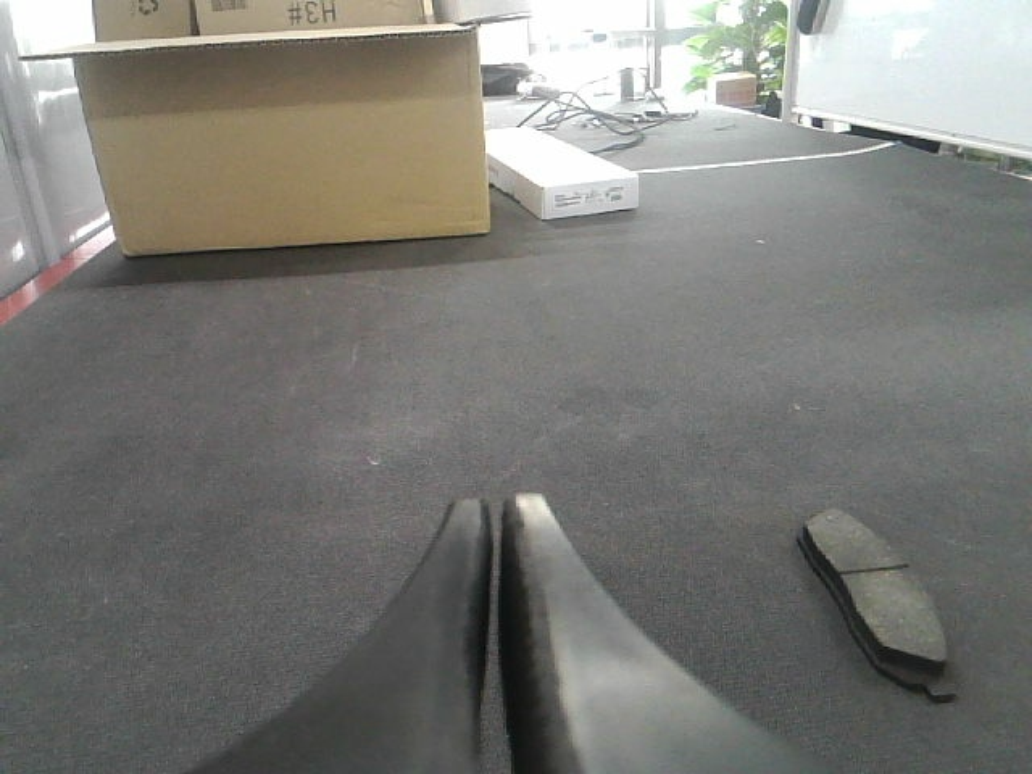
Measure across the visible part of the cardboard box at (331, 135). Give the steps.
True span ~ 46.0 cm
Edge pixels: (93, 150), (483, 127)
Span in pixels = sqrt((483 - 93)**2 + (150 - 127)**2) = 391 px
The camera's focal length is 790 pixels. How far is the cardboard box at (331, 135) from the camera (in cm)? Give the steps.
Depth = focal length * true span / span in pixels = 790 * 46.0 / 391 = 92.9 cm
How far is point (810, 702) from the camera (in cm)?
31.4
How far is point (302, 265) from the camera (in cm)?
94.4
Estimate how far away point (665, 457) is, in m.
0.49
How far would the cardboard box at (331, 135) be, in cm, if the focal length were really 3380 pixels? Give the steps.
Depth = focal length * true span / span in pixels = 3380 * 46.0 / 391 = 397.6 cm
